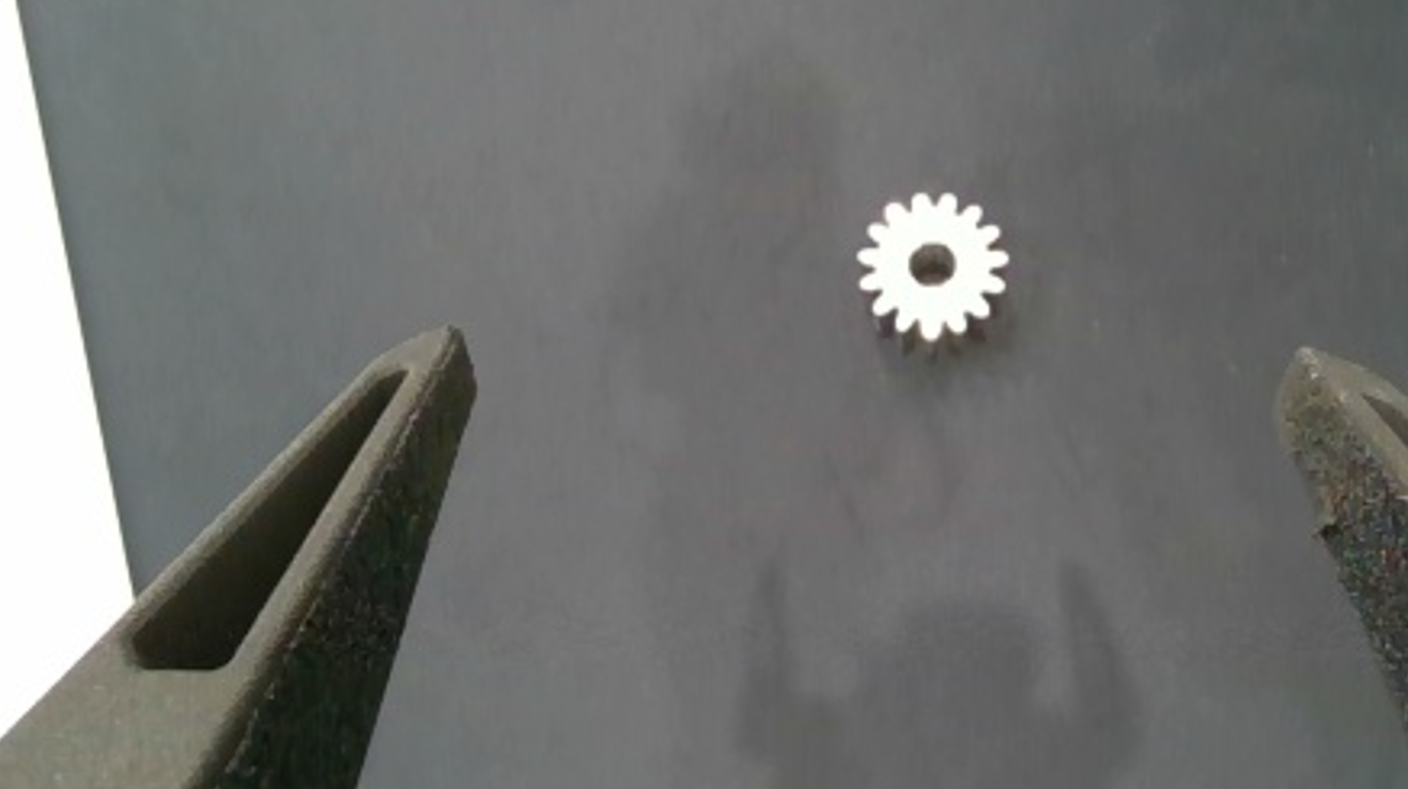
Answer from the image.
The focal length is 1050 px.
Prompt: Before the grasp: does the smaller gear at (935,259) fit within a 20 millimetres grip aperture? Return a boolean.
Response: false

